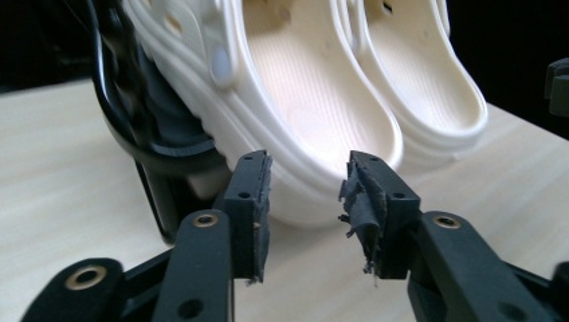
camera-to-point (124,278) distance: 2.4 inches
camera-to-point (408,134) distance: 7.4 inches
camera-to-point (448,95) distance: 8.3 inches
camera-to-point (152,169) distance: 7.6 inches
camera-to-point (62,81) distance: 62.0 inches
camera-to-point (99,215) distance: 10.6 inches
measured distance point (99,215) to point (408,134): 10.7 inches
